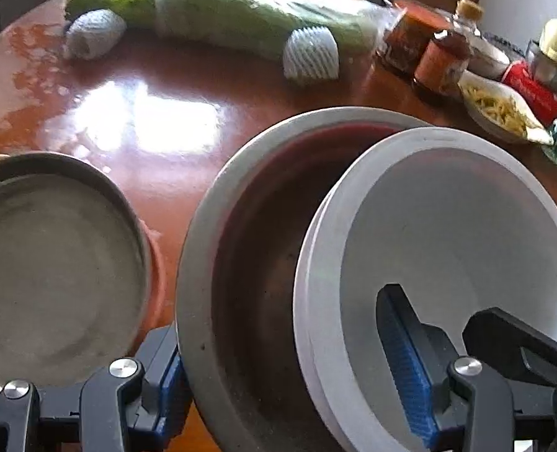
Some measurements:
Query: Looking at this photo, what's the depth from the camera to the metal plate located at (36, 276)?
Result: About 18.0 cm
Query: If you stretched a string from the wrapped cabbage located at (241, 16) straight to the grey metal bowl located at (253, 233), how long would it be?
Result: About 35.6 cm
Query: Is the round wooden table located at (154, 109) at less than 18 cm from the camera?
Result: No
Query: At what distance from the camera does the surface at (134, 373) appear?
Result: About 7.9 cm
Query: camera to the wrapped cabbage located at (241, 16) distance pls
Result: About 38.0 cm
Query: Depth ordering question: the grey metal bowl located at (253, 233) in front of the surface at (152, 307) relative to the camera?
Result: Yes
